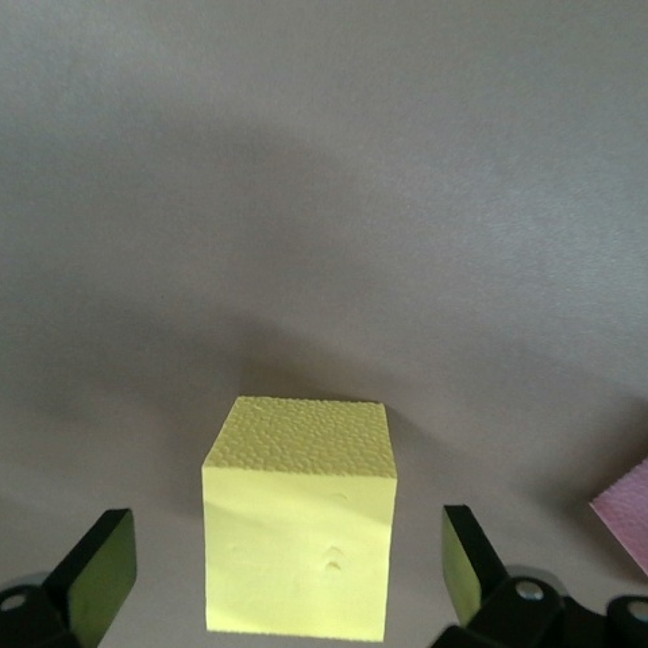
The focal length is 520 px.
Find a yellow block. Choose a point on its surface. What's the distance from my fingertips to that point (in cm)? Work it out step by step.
Where the fingertips would meet: at (288, 516), depth ≈ 16.4 cm
Yellow block: at (300, 478), depth ≈ 16.1 cm
Ahead = object depth - fingertip depth = 16.1 - 16.4 = -0.3 cm
Right of the fingertips ≈ 0.4 cm
Down from the fingertips ≈ -1.3 cm
Total distance = √(ahead² + right² + down²) = √((-0.3)² + 0.4² + (-1.3)²) = 1.4 cm
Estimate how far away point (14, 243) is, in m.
0.203
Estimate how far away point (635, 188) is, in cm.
19.2
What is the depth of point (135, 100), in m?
0.189
